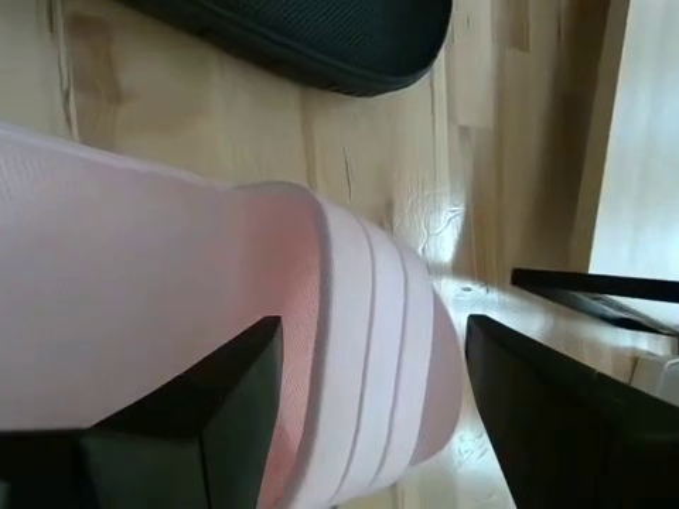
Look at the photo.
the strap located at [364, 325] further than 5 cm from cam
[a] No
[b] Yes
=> b
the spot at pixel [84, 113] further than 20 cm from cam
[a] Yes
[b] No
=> b
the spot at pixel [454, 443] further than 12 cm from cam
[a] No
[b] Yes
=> b
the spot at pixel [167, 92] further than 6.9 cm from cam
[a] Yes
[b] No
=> a
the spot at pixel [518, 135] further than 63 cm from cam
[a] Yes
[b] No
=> b
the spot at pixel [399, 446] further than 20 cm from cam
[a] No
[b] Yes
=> a
